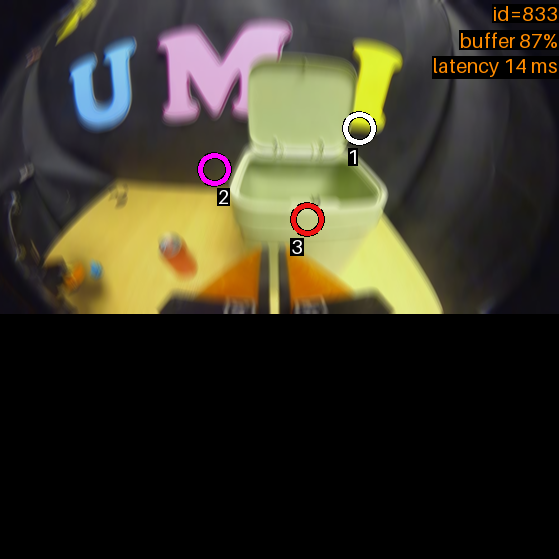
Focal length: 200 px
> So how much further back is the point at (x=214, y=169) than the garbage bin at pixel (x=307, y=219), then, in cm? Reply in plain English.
Around 42.0cm deeper.
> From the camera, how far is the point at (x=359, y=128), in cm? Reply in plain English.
Depth: 53.6cm.
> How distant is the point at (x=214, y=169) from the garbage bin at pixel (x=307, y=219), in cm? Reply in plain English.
It's about 49.0cm.
